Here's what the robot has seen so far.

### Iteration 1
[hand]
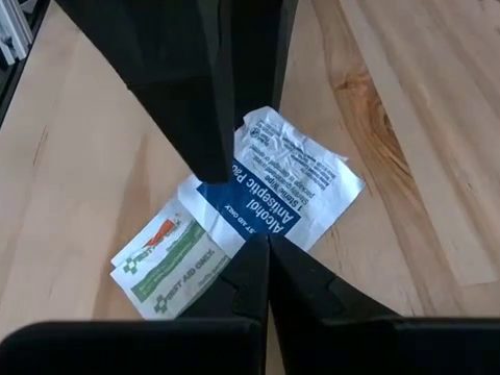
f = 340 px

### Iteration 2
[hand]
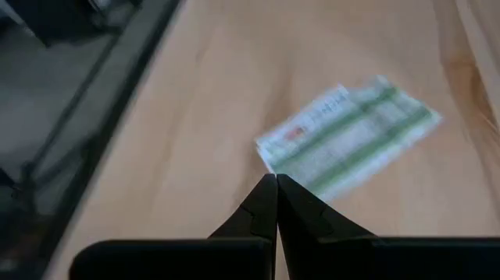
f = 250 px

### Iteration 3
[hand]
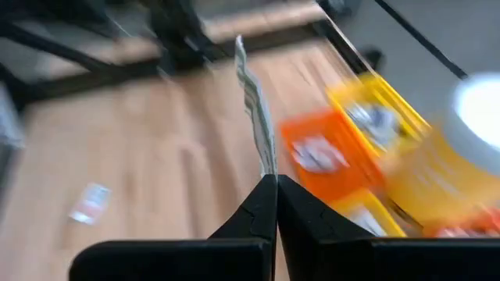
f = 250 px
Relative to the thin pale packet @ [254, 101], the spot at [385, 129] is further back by thirty-two centimetres.
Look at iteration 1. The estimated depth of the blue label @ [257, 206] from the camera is eleven centimetres.
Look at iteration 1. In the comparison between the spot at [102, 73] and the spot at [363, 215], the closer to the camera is the spot at [363, 215].
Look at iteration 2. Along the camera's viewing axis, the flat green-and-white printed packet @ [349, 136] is fourteen centimetres out.
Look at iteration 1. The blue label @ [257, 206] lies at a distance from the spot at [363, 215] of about three centimetres.
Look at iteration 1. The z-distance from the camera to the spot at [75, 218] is fourteen centimetres.
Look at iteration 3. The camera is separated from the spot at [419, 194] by thirty-one centimetres.
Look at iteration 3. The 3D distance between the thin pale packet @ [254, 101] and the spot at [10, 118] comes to sixty-two centimetres.
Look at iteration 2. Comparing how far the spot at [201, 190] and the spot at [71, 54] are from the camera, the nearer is the spot at [201, 190].
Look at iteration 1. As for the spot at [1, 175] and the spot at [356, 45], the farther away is the spot at [1, 175].
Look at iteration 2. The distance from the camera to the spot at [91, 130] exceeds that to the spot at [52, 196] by twenty-two centimetres.
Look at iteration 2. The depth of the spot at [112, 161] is eighteen centimetres.
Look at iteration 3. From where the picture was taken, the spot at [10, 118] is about fifty-one centimetres away.
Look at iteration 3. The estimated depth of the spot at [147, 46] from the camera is sixty-eight centimetres.
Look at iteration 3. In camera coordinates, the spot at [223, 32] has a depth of seventy centimetres.
